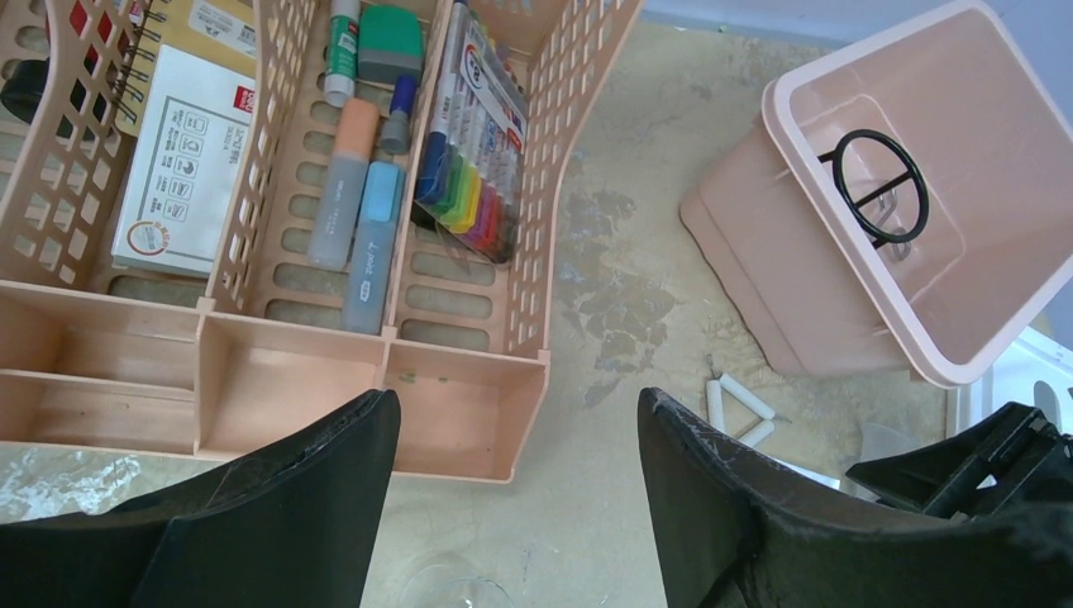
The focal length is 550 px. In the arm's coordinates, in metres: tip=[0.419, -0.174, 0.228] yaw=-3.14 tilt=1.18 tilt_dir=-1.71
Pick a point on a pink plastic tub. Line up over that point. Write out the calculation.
Pink plastic tub: at (850, 307)
Where the gripper would land: (417, 452)
Offset right in the image ≈ 0.248 m
Offset up in the image ≈ 0.088 m
Image right, in the arm's axes = (cos(yaw), sin(yaw)) = (cos(-3.14), sin(-3.14)) = (-1.000, -0.002)
Image up, in the arm's axes = (-sin(yaw), cos(yaw)) = (0.002, -1.000)
Move = offset right · image right + offset up · image up = 0.248 · (-1.000, -0.002) + 0.088 · (0.002, -1.000) = (-0.248, -0.088) m
New position = tip + move = (0.419, -0.174) + (-0.248, -0.088) = (0.171, -0.262) m
Length of the move = √((-0.248)² + (-0.088)²) = 0.263 m
Lined up to begin with (within 0.02 m)? 0.263 ≥ 0.02, so no
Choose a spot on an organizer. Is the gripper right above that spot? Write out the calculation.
Organizer: at (199, 379)
Where the gripper would land: (417, 452)
Offset right in the image ≈ -0.108 m
Offset up in the image ≈ 0.024 m
Image right, in the arm's axes = (cos(yaw), sin(yaw)) = (cos(-3.14), sin(-3.14)) = (-1.000, -0.002)
Image up, in the arm's axes = (-sin(yaw), cos(yaw)) = (0.002, -1.000)
Move = offset right · image right + offset up · image up = -0.108 · (-1.000, -0.002) + 0.024 · (0.002, -1.000) = (0.108, -0.024) m
New position = tip + move = (0.419, -0.174) + (0.108, -0.024) = (0.527, -0.198) m
Length of the move = √(0.108² + (-0.024)²) = 0.111 m
Lined up (within 0.02 m)? 0.111 ≥ 0.02, so no
